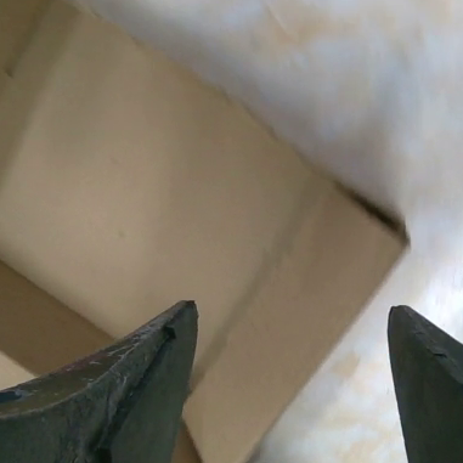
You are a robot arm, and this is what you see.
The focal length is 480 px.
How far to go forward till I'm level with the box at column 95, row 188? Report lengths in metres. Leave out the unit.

0.148

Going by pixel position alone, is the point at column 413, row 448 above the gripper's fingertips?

no

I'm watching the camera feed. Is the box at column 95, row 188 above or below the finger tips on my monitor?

above

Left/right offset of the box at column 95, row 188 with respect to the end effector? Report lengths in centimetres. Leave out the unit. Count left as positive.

+12.8

